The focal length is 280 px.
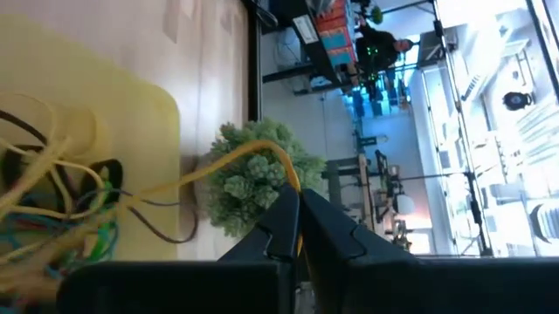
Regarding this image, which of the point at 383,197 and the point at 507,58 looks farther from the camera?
the point at 507,58

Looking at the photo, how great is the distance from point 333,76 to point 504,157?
10.471ft

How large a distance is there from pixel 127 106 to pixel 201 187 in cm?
12.1

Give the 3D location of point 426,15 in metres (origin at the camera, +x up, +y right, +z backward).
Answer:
(1.853, 1.964, -3.733)

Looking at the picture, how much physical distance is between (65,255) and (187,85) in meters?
0.239

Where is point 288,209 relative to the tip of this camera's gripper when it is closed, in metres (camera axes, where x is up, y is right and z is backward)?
(0.002, -0.007, 0.024)

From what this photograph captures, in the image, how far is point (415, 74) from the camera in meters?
3.923

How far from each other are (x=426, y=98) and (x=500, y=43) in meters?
1.042

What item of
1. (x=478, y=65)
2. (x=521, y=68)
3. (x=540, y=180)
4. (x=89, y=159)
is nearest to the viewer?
(x=89, y=159)

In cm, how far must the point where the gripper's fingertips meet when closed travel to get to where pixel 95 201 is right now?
14.1

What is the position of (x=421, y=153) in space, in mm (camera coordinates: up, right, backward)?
(17, 1905, -3775)

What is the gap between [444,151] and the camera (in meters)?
3.742

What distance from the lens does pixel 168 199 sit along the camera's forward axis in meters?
0.210

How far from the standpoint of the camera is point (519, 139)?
342.7 centimetres

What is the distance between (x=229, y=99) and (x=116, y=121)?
0.229m

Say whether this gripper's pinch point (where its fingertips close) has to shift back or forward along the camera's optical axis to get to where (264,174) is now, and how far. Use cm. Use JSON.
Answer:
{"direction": "forward", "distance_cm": 15.2}

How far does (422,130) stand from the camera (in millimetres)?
3824

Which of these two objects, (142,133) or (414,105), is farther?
(414,105)

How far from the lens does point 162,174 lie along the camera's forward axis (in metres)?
0.216

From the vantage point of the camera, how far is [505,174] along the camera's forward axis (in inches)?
140.63

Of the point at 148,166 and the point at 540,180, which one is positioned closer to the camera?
the point at 148,166

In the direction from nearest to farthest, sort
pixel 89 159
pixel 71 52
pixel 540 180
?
pixel 71 52 → pixel 89 159 → pixel 540 180

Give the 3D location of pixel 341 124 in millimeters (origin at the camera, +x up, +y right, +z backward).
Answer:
(436, 898, -4021)

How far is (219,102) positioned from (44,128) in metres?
0.242

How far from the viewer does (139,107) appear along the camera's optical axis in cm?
21.8

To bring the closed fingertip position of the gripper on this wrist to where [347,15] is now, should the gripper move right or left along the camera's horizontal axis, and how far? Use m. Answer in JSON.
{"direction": "right", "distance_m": 0.308}

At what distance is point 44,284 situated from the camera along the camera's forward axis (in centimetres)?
15.0
